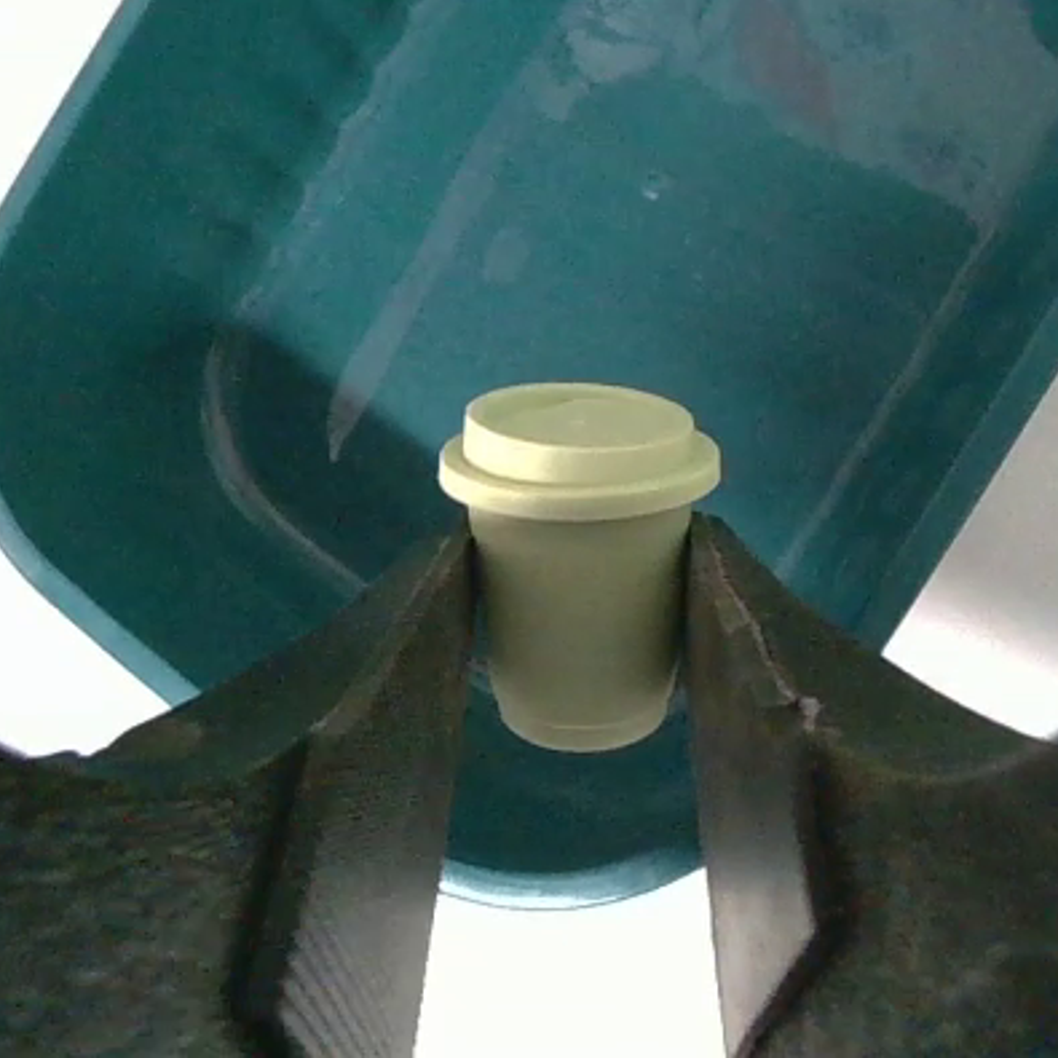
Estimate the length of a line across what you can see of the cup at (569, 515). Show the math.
True size: about 4.8 cm
Endpoints: (522, 737), (597, 386)
Apparent size = sqrt((597 - 522)^2 + (737 - 386)^2) = 359 px
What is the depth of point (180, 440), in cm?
22.4
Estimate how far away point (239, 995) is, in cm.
6.1
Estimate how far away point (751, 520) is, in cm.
20.5
